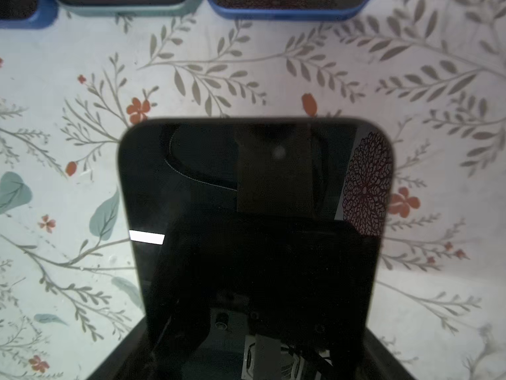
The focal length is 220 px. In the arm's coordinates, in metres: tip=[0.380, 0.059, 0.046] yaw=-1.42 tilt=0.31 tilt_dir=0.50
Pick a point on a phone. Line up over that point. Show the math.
Phone: pixel (7, 14)
Where the gripper would land: (255, 277)
Gap right in the image ≈ -0.114 m
Gap up in the image ≈ 0.124 m
Image right, in the arm's axes = (cos(yaw), sin(yaw)) = (cos(-1.42), sin(-1.42)) = (0.150, -0.989)
Image up, in the arm's axes = (-sin(yaw), cos(yaw)) = (0.989, 0.150)
Move = gap right × image right + gap up × image up = -0.114 × (0.150, -0.989) + 0.124 × (0.989, 0.150) = (0.106, 0.131) m
Target = tip + move = (0.380, 0.059) + (0.106, 0.131) = (0.486, 0.190) m
Distance to move = √(0.106² + 0.131²) = 0.169 m
Lined up already (within 0.02 m)? 0.169 ≥ 0.02, so no
